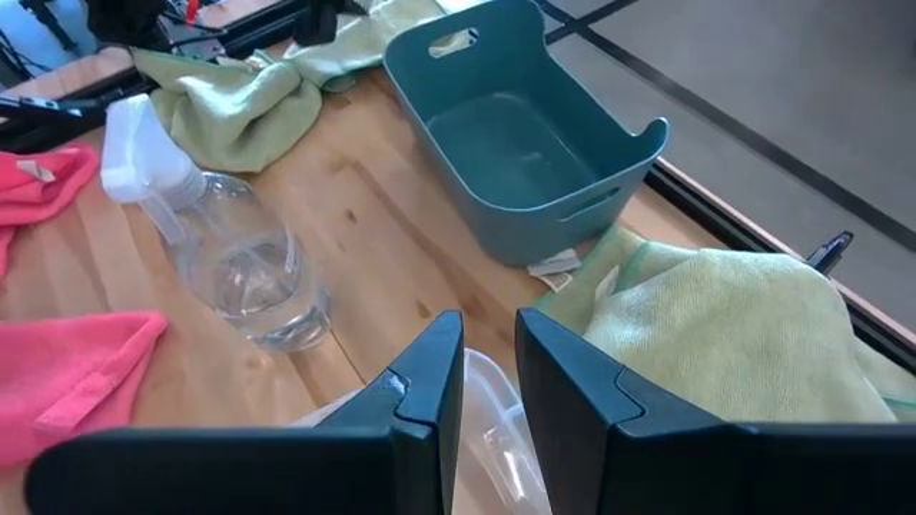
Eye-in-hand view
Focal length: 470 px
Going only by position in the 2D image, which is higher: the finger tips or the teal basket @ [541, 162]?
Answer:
the teal basket @ [541, 162]
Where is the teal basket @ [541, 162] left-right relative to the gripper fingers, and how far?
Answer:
right: 8.4 centimeters
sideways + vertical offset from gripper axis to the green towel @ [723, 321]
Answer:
right: 18.6 centimeters, then down: 11.0 centimeters
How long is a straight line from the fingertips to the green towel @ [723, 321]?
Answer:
30.0 centimeters
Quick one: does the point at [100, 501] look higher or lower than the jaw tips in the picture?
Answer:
lower
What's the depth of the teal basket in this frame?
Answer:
52.2 centimeters
